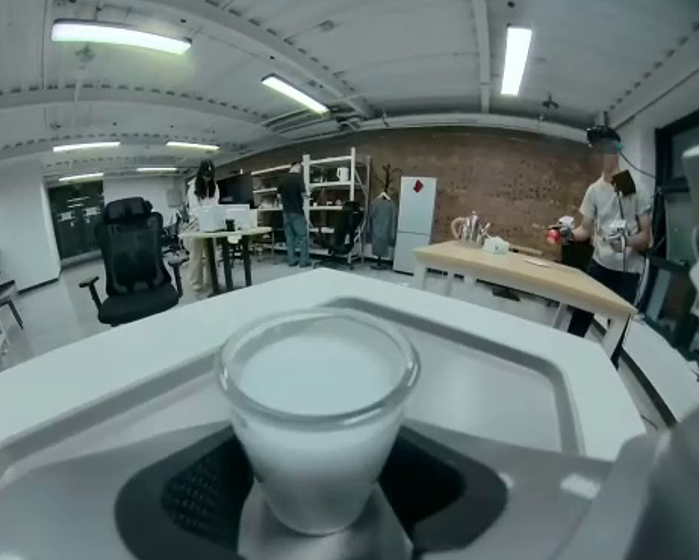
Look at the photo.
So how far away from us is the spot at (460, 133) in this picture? roughly 2.6 metres
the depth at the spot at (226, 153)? roughly 4.3 metres
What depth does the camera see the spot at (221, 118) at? roughly 2.8 metres
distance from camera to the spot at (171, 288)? roughly 1.0 metres
